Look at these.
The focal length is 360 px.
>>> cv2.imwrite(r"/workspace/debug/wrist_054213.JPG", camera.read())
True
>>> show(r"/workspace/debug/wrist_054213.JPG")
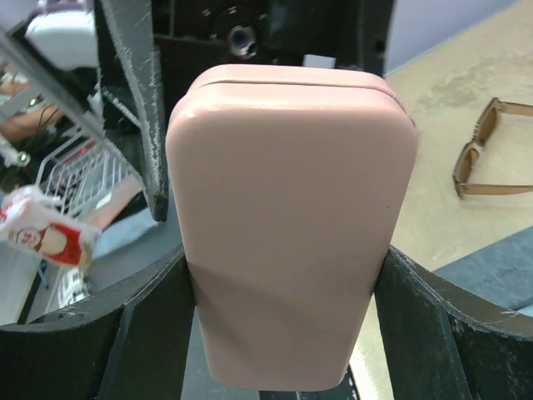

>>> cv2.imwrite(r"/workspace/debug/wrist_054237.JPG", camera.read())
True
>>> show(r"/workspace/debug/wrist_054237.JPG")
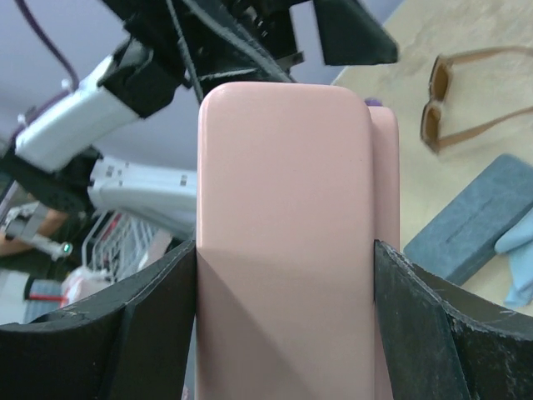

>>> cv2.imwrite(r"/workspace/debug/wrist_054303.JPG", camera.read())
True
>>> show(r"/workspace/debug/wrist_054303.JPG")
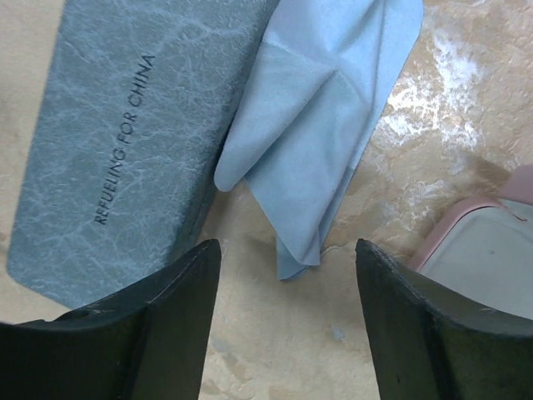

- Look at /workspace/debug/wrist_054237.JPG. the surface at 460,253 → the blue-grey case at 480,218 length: 0.043 meters
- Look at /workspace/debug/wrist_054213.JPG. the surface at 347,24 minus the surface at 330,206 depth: 0.076 meters
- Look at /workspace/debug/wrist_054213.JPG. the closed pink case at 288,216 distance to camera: 0.107 meters
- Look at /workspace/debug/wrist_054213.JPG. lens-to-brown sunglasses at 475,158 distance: 0.449 meters
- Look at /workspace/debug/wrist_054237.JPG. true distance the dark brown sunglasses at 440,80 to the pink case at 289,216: 0.471 meters
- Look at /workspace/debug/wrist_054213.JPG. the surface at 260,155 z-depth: 0.095 meters
